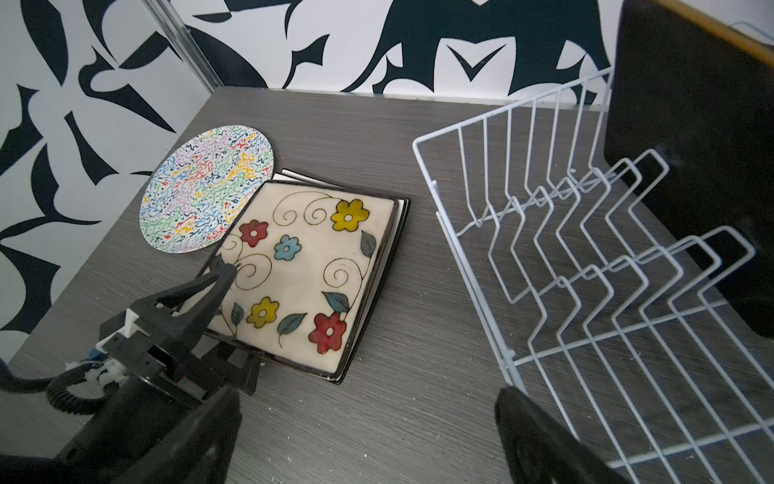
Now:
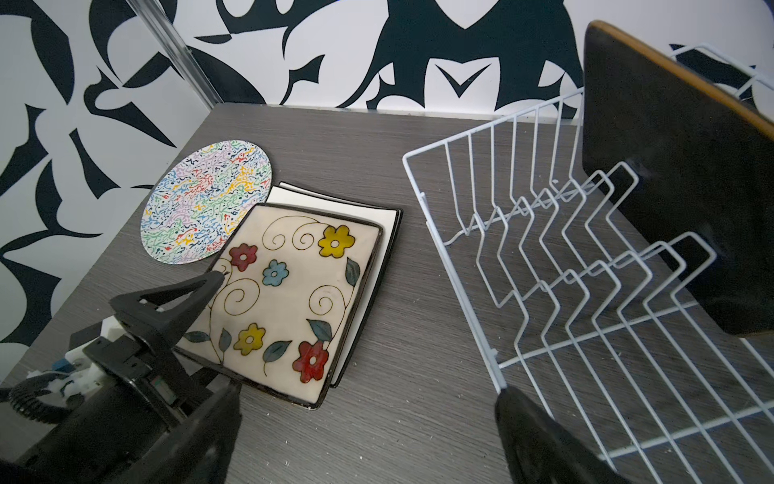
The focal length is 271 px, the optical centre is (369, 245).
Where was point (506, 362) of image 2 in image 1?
[519, 360]
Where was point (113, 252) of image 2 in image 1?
[111, 240]
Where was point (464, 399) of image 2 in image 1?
[473, 398]
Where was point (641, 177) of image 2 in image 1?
[673, 166]
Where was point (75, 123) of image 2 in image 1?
[70, 105]
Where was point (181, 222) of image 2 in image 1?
[180, 210]
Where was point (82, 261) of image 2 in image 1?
[81, 248]
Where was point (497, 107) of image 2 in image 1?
[511, 91]
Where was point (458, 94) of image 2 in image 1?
[470, 78]
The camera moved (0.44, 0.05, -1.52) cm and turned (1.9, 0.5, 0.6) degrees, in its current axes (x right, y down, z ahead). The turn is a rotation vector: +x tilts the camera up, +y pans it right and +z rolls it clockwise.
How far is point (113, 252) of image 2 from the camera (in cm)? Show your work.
Same point in image 1: (111, 240)
Lens distortion: small
Without the rotation = (111, 240) rotated by (-1.9, -0.5, -0.6) degrees = (106, 252)
Shift in x = 106 - 113 = -7 px, too small to triangulate
Estimated depth: about 48.5 cm
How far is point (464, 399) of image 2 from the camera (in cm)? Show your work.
Same point in image 1: (473, 398)
Lens distortion: small, but non-square pixels can throw off triangulation
Estimated depth: about 27.7 cm
